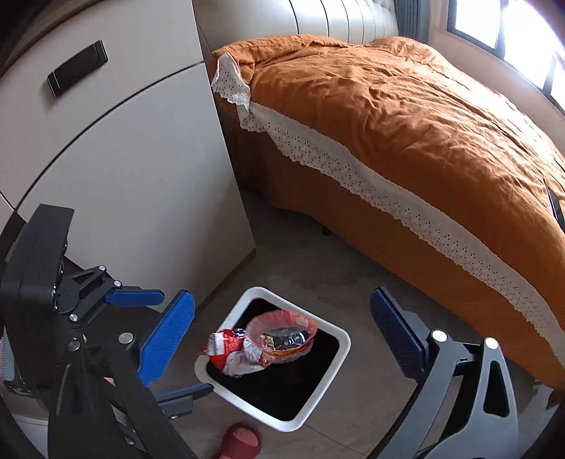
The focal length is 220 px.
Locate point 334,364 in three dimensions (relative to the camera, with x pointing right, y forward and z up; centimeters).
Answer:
(8.5, 29.4, -21.3)

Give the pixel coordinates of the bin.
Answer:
[286, 425]

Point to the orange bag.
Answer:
(282, 339)

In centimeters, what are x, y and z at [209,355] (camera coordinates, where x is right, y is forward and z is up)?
(-11.9, 30.4, -20.6)

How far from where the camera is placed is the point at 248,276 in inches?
27.70

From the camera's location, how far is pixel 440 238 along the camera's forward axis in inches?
12.95

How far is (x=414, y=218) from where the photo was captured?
348 mm

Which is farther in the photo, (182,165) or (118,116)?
(182,165)

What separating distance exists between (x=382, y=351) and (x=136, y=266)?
0.677m

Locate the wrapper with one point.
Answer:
(226, 348)

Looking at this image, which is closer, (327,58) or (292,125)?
(292,125)

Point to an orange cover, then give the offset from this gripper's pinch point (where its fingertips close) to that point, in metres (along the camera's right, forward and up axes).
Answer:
(405, 116), offset (0.229, 0.182, 0.250)

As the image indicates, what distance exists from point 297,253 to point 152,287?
483 mm

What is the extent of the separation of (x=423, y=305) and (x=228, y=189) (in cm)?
69.5

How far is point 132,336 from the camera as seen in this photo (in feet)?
0.203

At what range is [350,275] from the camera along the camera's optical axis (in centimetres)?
68.0

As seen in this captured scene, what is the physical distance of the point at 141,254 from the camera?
32.4 centimetres

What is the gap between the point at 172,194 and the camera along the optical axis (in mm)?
323

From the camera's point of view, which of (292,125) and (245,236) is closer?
(292,125)

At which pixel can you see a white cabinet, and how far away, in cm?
[124, 159], 21.9 cm

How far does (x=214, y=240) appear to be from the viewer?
480 millimetres

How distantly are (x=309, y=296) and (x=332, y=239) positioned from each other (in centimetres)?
22.5
